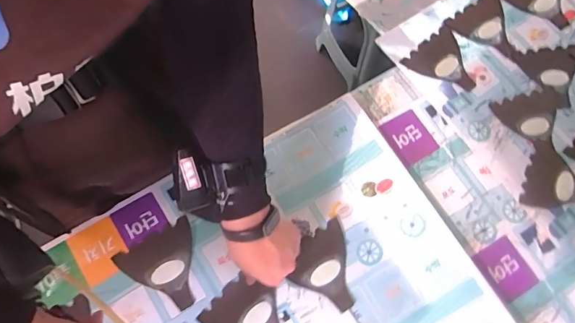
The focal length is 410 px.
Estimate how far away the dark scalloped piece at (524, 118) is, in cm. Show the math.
Endpoints: (489, 107), (559, 107)
Physical size: about 11.8 cm
Size in pixels = 559 - 489 = 70 px
Distance = focal length * physical size / size in pixels = 410 * 11.8 / 70 = 69.1 cm
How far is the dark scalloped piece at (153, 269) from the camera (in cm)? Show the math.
Endpoints: (113, 262), (188, 218)
Physical size: about 12.6 cm
Size in pixels = sqrt((188 - 113)^2 + (262 - 218)^2) = 87 px
Distance = focal length * physical size / size in pixels = 410 * 12.6 / 87 = 59.4 cm
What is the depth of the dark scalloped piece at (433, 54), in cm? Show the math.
Endpoints: (425, 40), (468, 90)
Physical size: about 11.6 cm
Size in pixels = sqrt((468 - 425)^2 + (90 - 40)^2) = 66 px
Distance = focal length * physical size / size in pixels = 410 * 11.6 / 66 = 72.1 cm
